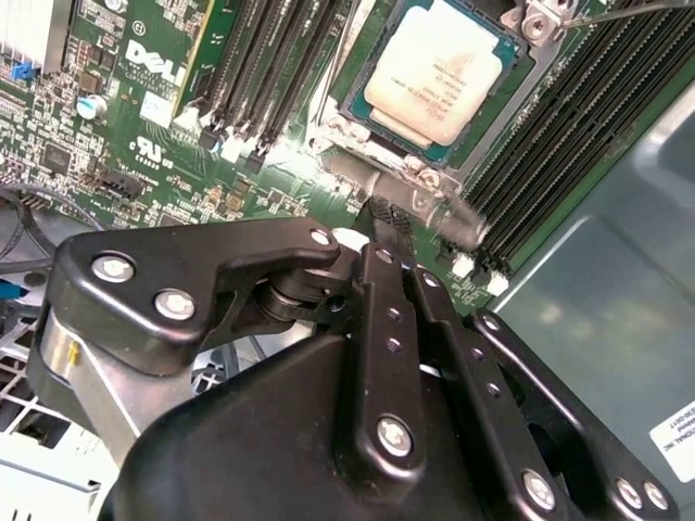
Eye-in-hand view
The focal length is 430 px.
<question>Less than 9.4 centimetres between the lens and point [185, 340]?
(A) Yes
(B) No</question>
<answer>A</answer>
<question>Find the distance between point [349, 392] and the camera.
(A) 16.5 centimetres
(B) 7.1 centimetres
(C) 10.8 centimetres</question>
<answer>B</answer>
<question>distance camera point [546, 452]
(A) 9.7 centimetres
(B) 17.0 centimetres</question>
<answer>A</answer>
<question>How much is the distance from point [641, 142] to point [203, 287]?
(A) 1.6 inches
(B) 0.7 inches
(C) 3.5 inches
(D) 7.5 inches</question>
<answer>D</answer>
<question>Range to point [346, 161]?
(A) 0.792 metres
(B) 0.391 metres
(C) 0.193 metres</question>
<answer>C</answer>
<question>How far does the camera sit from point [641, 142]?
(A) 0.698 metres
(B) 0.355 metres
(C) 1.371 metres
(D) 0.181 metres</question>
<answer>D</answer>
